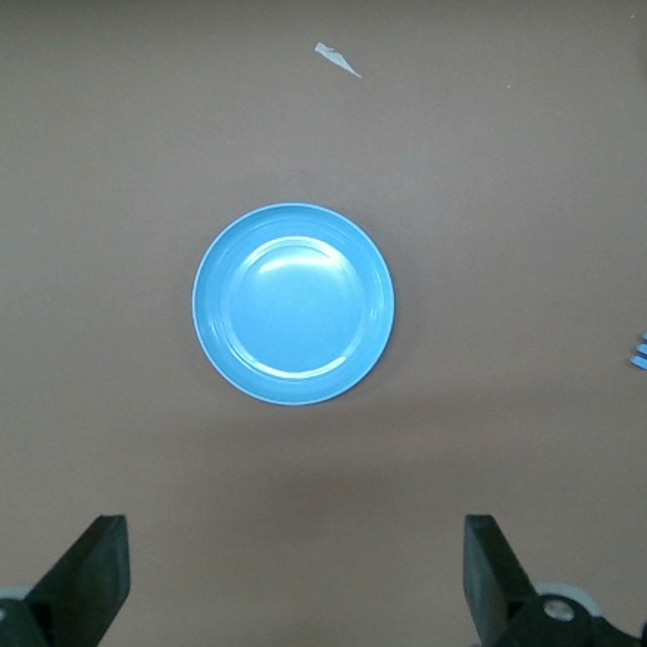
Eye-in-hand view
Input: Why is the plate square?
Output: The plate isn't square; it's round.
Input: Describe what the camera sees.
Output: A plain dish lies face up near the middle of a flat surface, with a small pale scrap above it. The prongs of what looks like a fork poke in at the right edge. Two dark gripper fingers show at the bottom corners.
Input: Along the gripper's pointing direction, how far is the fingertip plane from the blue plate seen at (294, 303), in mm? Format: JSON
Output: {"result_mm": 416}
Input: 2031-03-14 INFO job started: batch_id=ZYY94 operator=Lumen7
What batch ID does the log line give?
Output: The batch ID in the log line is ZYY94.
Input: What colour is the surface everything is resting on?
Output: Greyish brown
